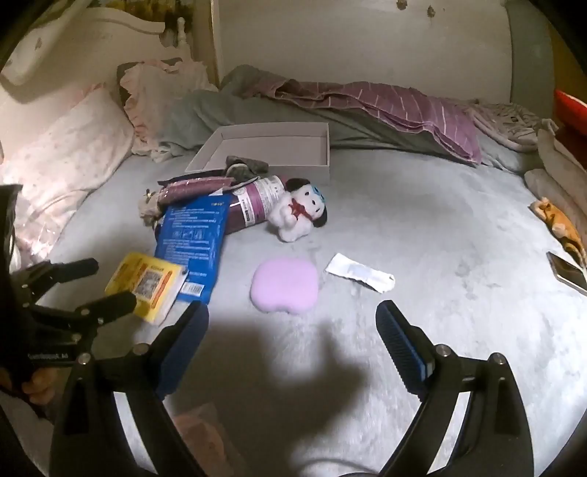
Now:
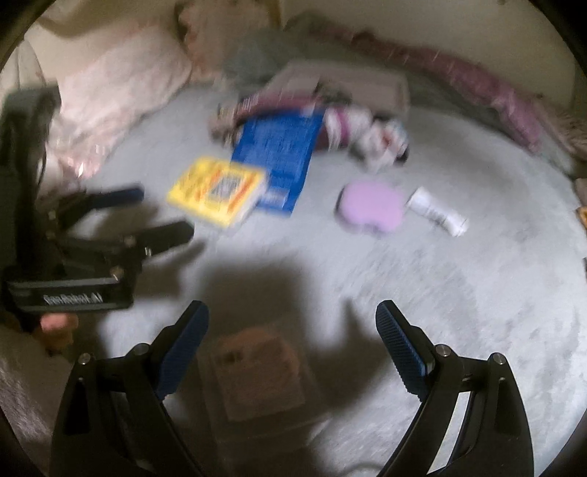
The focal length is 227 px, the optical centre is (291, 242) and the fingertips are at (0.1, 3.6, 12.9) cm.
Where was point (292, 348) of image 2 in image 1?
[214, 431]
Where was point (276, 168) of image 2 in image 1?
[191, 260]
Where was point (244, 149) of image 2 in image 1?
[164, 241]
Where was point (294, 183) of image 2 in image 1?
[209, 273]
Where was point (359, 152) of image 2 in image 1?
[273, 224]
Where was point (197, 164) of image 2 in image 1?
[127, 260]
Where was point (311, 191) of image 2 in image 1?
[228, 276]
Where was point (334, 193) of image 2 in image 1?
[249, 275]
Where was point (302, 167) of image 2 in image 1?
[214, 255]
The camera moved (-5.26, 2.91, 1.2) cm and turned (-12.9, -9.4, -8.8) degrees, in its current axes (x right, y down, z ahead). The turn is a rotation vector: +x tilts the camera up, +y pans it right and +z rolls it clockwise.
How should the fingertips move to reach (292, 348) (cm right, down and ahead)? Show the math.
Match in image 1: (214, 431)
Lens distortion: too large to triangulate
Estimated depth ≈ 14.6 cm
Right of the camera ≈ 0.0 cm
Down from the camera ≈ 7.5 cm
Offset = (right, down, depth) - fingertips = (0.0, 7.5, 14.6) - (0.1, 3.6, 12.9) = (-0.1, 3.9, 1.7) cm
Is that point where the fingertips would close? no
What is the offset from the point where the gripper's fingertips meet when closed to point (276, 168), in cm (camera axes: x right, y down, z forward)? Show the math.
Match in image 1: (191, 260)
Lens distortion: too large to triangulate
Estimated depth ≈ 23.2 cm
Right of the camera ≈ -1.6 cm
Down from the camera ≈ -7.8 cm
Offset = (right, down, depth) - fingertips = (-1.6, -7.8, 23.2) - (0.1, 3.6, 12.9) = (-1.7, -11.4, 10.3) cm
Is that point where the fingertips would close? no
